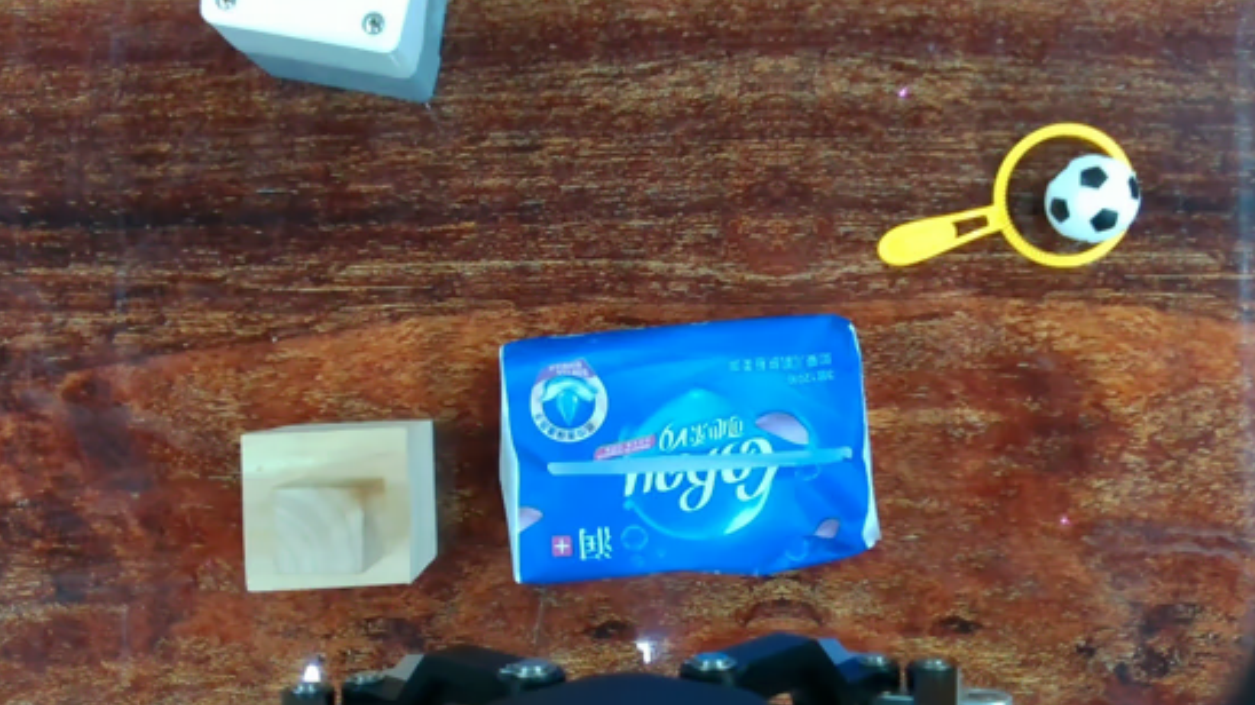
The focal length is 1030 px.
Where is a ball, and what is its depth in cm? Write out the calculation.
Pixel: (1091, 200)
Edge pixels: (1092, 156), (1092, 243)
Apparent span = 243 − 156 = 87 px
Physical span ≈ 3.5 cm
Depth = focal length × physical span ÷ apparent span = 1030 × 3.5 ÷ 87 = 41.4 cm
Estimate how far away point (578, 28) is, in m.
0.44
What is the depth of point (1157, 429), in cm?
45.0
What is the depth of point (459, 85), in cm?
44.3
